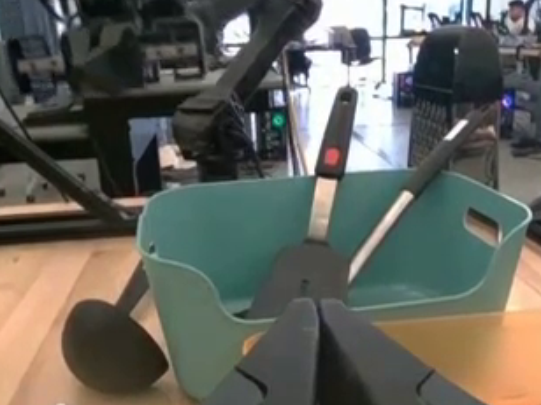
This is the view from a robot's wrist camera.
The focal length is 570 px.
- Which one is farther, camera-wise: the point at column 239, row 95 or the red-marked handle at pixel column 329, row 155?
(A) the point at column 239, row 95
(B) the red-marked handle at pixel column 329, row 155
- A
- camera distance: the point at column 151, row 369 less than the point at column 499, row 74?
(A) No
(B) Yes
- B
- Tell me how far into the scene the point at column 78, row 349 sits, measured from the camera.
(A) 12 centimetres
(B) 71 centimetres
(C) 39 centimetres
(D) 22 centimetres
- C
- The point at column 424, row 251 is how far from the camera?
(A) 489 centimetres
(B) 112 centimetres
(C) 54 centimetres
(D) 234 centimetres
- C
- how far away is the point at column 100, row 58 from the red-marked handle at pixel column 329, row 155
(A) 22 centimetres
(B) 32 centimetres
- A
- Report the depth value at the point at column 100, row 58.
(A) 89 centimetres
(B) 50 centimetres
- B
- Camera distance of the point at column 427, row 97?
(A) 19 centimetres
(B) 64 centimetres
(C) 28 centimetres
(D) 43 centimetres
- B
